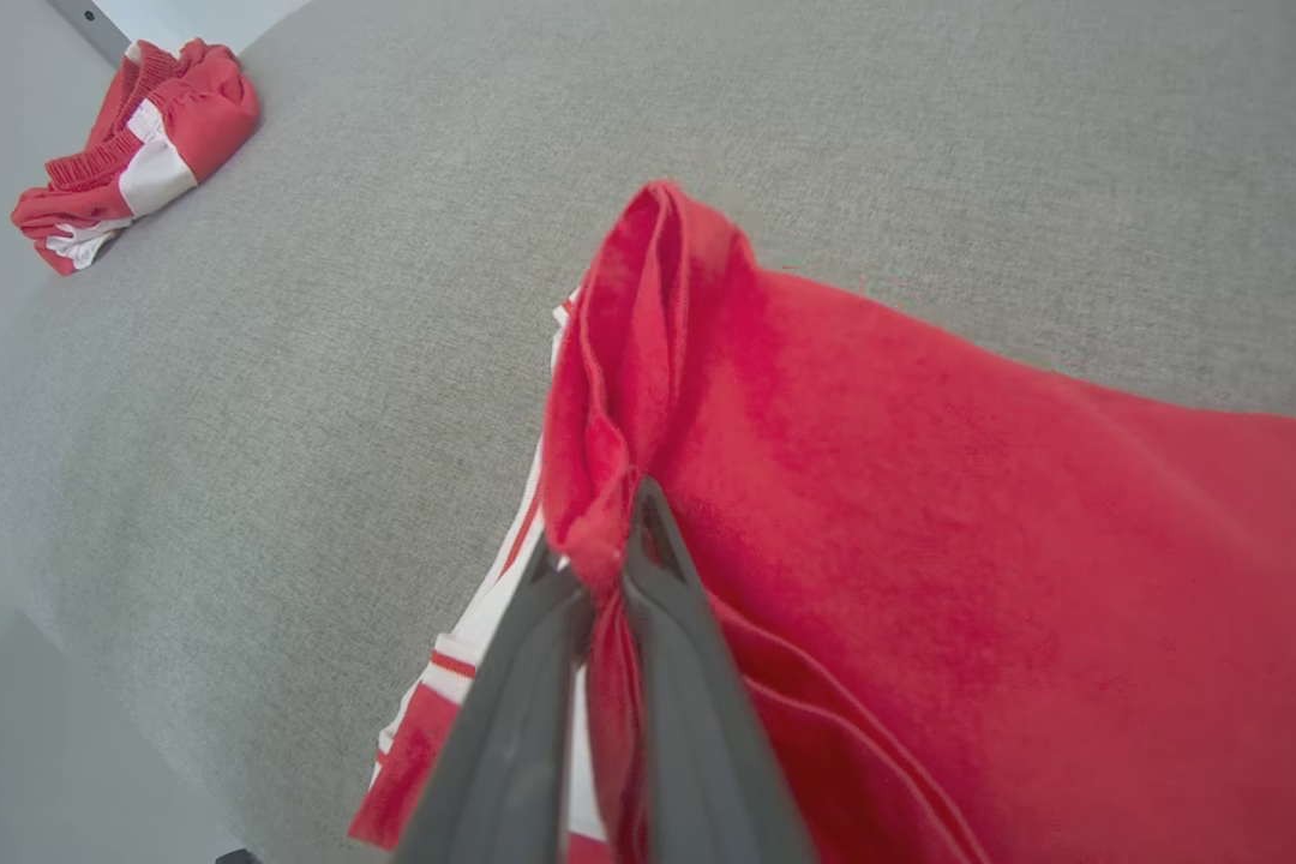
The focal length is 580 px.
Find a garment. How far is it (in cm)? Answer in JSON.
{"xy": [178, 115], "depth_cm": 34.8}
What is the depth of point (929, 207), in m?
0.187
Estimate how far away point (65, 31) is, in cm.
76.8
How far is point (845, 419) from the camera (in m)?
0.150
